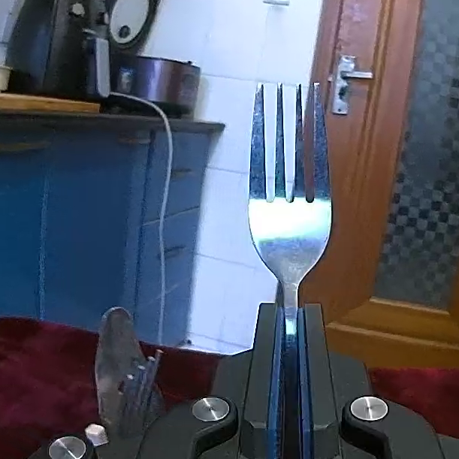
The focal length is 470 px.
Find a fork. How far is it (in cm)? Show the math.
Position in the image: (289, 226)
Endpoints: (248, 215), (331, 215)
Size in the image = 331 − 248 = 83 px
Actual size ≈ 2.5 cm
Distance from the camera = focal length × actual size / size in the image = 470 × 2.5 / 83 = 14.2 cm
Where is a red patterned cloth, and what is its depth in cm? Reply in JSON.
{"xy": [22, 389], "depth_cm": 29.1}
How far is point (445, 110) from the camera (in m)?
1.327
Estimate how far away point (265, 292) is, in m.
1.520
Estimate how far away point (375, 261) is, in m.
1.414
